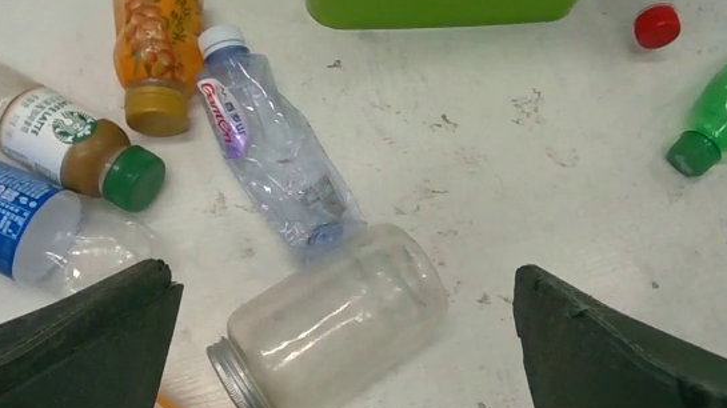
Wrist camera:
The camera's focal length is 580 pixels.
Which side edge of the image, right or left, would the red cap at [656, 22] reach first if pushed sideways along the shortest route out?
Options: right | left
right
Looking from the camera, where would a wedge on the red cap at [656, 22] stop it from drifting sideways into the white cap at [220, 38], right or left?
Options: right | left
left
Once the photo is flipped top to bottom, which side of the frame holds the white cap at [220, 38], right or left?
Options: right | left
left
